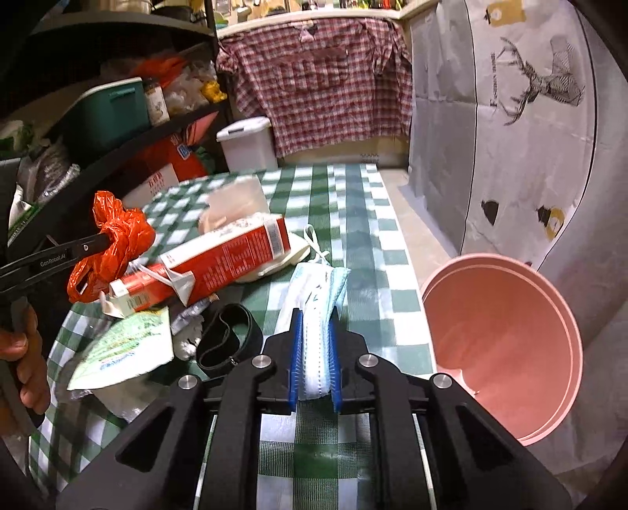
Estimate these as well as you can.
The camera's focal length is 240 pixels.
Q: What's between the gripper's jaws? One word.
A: Mask
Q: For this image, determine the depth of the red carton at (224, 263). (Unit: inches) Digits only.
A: 7.8
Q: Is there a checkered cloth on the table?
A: Yes, a green and white checkered cloth covers it.
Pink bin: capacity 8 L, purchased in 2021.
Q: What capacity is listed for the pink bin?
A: 8 L
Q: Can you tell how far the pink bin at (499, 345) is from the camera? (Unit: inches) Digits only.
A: 11.8
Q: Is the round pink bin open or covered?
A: Open, no lid on
